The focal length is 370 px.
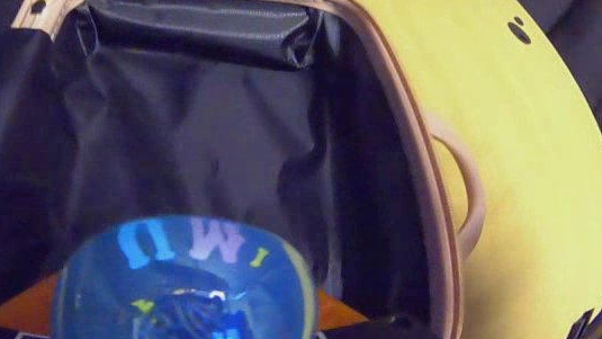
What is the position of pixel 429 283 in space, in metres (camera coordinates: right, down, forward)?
(0.076, 0.074, 0.185)

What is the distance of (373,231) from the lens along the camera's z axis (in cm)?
23.1

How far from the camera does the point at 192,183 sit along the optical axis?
0.22 m

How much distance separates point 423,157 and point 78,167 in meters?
0.21

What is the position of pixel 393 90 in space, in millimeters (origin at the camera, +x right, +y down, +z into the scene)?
(62, -53, 225)

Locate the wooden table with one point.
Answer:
[535,170]

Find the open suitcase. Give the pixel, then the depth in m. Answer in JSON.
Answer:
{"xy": [84, 125], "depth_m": 0.199}

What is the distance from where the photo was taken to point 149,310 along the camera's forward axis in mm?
77

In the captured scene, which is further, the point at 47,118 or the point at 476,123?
the point at 476,123

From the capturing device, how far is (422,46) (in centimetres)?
40.8

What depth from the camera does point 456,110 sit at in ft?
1.24

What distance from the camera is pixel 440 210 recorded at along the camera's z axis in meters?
0.19

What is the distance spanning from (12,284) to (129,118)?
0.14 m

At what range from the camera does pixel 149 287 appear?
8.0 cm

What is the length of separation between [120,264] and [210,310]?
0.087 feet

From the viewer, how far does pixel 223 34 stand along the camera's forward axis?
236mm

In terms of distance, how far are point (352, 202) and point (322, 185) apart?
0.084 ft

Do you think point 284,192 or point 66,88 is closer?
point 66,88
